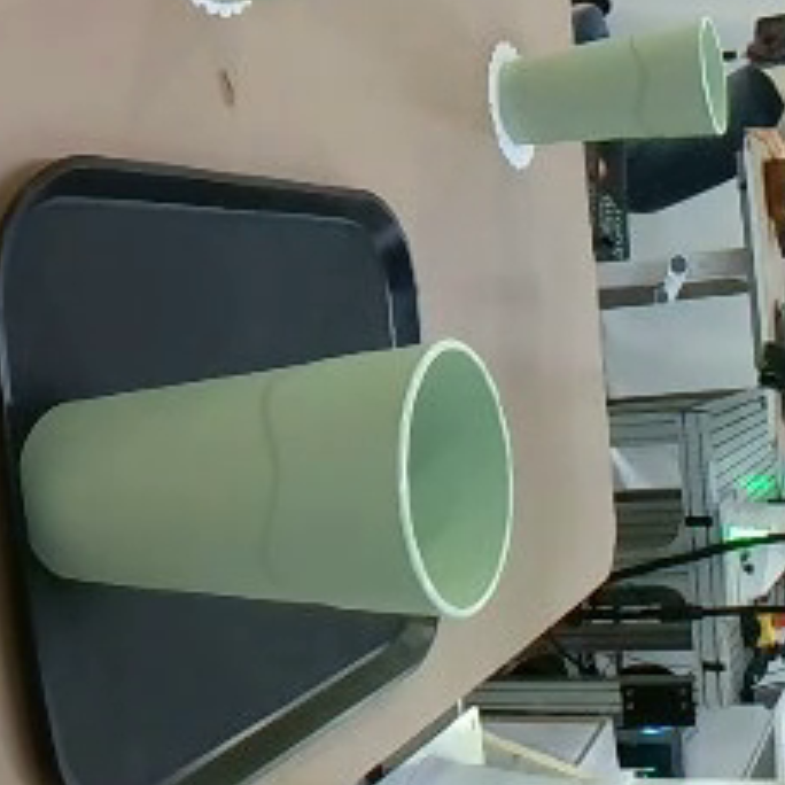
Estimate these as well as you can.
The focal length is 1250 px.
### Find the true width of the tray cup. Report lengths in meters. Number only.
0.073

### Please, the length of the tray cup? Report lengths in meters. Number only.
0.172

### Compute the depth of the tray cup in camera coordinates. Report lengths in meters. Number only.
0.363

